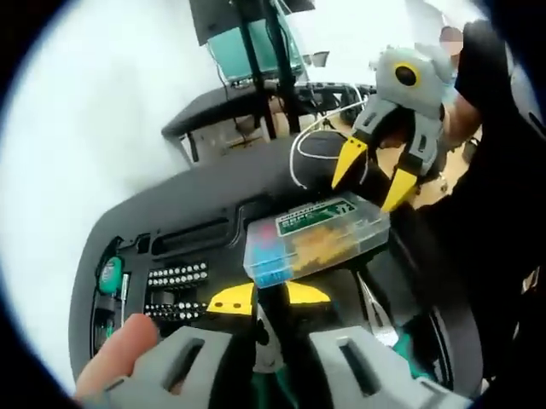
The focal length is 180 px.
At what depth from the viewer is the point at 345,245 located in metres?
0.12

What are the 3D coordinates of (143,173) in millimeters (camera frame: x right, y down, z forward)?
(-609, -141, 655)

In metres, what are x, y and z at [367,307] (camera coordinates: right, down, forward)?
(0.064, 0.073, 0.100)

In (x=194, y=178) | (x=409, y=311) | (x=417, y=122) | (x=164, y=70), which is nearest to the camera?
(x=409, y=311)

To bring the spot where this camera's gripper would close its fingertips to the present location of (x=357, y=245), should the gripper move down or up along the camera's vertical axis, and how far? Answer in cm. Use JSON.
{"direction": "up", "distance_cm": 2.0}

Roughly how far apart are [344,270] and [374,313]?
4.3 centimetres

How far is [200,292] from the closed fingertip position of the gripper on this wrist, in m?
0.07

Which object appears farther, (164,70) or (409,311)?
(164,70)

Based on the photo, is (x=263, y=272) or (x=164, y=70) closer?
(x=263, y=272)

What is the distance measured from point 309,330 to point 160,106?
1239 millimetres

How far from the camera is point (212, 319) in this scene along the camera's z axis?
0.07m

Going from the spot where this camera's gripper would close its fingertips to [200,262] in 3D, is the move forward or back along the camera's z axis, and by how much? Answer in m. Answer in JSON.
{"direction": "forward", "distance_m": 0.030}

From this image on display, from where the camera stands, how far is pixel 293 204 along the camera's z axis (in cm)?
18.1

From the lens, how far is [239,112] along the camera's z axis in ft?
2.63

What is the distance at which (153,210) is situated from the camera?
25.2 centimetres

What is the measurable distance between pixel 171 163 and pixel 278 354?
3.543 feet

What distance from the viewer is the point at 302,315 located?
2.61 inches

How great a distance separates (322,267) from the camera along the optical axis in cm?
12.1

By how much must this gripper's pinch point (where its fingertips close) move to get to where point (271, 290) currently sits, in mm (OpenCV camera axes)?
(-1, 17, 4)

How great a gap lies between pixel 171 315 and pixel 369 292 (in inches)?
6.54

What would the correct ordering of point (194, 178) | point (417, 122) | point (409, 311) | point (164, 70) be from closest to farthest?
point (409, 311), point (417, 122), point (194, 178), point (164, 70)

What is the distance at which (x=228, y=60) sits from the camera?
601mm

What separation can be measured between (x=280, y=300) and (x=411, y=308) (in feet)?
0.33

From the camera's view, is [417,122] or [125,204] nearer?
[417,122]

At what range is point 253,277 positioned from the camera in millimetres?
121

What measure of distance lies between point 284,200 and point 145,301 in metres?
0.19

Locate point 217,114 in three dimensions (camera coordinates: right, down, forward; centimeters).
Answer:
(-30.6, -46.3, 81.4)
